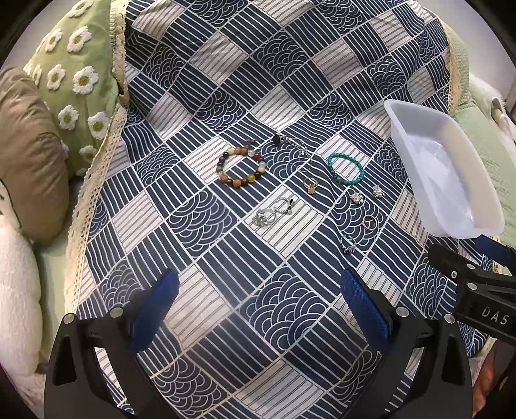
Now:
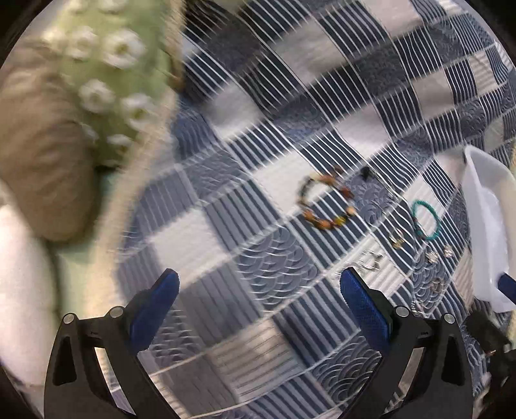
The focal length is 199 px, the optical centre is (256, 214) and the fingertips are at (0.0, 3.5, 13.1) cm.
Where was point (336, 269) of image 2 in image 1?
[250, 216]
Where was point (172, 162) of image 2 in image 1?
[123, 160]
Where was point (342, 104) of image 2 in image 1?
[252, 91]
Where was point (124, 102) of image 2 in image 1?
[88, 119]
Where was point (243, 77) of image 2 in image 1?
[172, 88]
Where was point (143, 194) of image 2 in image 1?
[102, 187]
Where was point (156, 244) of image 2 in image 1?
[113, 222]
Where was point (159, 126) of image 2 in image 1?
[113, 134]
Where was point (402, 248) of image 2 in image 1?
[317, 192]
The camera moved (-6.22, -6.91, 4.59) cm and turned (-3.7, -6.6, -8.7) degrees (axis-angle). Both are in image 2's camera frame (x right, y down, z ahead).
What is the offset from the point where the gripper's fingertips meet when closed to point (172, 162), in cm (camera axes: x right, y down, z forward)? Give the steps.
Match in image 1: (123, 160)
Lens distortion: too large to triangulate
Estimated depth ≈ 25.0 cm
Right of the camera ≈ -11.6 cm
Down from the camera ≈ -7.2 cm
From the fingertips = (right, down, depth) − fingertips = (-11.6, -7.2, 25.0) − (0.0, 3.5, 13.1) = (-11.6, -10.7, 11.9) cm
Between the fingers? no
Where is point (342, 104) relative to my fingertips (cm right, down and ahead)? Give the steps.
Match in image 1: (252, 91)
Lens distortion: too large to triangulate
Estimated depth ≈ 23.4 cm
Right of the camera ≈ 12.2 cm
Down from the camera ≈ -15.8 cm
From the fingertips = (right, down, depth) − fingertips = (12.2, -15.8, 23.4) − (0.0, 3.5, 13.1) = (12.2, -19.3, 10.3) cm
Between the fingers? no
